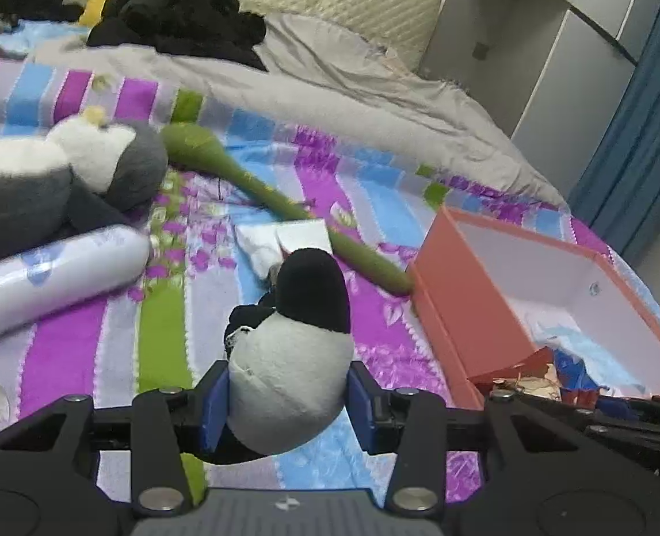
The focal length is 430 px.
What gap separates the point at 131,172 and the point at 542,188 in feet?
3.303

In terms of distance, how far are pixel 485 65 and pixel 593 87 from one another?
636 mm

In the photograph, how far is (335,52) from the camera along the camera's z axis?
43.30 inches

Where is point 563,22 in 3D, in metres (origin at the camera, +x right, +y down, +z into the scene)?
(1.147, -1.164, 1.595)

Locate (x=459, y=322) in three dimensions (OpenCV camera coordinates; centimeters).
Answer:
(13.7, 5.7, 43.9)

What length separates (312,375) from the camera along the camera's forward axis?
0.137 meters

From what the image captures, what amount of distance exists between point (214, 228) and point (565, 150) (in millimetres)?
2284

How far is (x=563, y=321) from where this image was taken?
2.074 feet

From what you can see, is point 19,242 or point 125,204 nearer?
point 19,242

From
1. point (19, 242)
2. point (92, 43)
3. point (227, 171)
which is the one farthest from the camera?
point (92, 43)

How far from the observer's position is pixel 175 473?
0.065 meters

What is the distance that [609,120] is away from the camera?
2.069m

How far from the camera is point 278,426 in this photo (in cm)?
13.7

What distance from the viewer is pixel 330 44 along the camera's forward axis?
1097mm

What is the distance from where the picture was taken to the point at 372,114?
82.0 cm

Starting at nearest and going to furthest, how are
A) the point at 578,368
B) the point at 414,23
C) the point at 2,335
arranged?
the point at 2,335 → the point at 578,368 → the point at 414,23

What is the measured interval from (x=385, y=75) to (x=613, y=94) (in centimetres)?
179.3

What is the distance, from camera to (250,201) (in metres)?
0.590

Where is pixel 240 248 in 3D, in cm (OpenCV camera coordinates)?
(-10.6, -2.3, 50.1)

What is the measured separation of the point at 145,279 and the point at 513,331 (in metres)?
0.362

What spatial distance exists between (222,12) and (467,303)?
970 millimetres

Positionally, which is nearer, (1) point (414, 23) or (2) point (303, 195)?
(2) point (303, 195)

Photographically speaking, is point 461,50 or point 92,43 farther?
point 461,50
